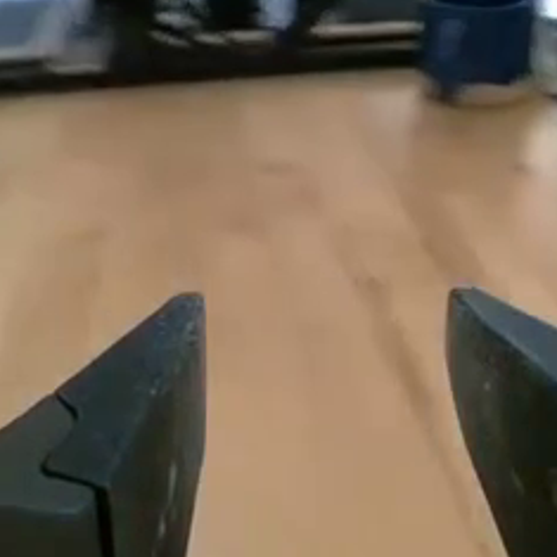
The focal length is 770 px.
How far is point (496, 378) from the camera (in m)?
0.089
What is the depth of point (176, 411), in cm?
8.2
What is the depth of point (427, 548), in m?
0.253
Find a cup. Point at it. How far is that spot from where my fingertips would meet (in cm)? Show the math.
Where the fingertips would meet: pixel (321, 316), depth ≈ 11.0 cm
Cup: pixel (479, 31), depth ≈ 61.2 cm
Ahead = object depth - fingertip depth = 61.2 - 11.0 = 50.2 cm
Right of the fingertips ≈ 17.3 cm
Down from the fingertips ≈ -13.9 cm
Distance = √(ahead² + right² + down²) = √(50.2² + 17.3² + (-13.9)²) = 54.9 cm
